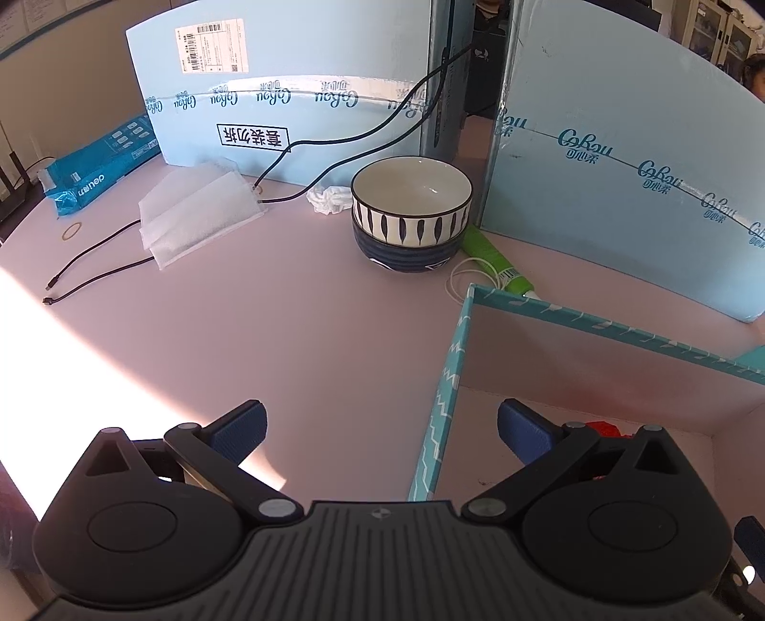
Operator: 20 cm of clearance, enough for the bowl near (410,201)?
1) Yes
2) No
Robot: 1)
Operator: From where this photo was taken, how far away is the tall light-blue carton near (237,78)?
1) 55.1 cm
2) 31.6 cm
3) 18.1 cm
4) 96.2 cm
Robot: 2)
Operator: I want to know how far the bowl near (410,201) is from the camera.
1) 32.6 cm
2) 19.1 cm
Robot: 1)
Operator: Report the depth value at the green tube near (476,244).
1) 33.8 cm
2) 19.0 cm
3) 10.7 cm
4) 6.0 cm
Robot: 1)
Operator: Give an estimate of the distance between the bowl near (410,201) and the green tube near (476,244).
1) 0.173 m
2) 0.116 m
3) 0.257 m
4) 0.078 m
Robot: 4)
